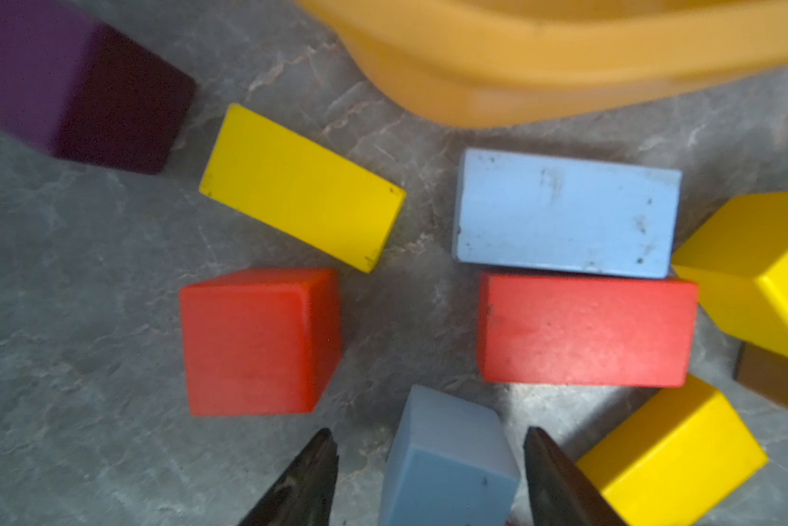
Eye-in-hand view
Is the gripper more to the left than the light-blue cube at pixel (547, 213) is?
yes
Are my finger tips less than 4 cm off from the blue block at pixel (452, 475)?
yes
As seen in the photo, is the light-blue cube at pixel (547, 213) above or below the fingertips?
above
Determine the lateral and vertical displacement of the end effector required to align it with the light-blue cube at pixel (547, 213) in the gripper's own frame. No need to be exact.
right by 3 cm, up by 6 cm
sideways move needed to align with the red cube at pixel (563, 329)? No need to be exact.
right by 4 cm
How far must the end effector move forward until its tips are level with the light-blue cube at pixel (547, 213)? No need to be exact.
approximately 2 cm
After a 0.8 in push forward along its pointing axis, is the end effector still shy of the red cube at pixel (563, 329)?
no
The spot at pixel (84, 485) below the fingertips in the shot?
yes
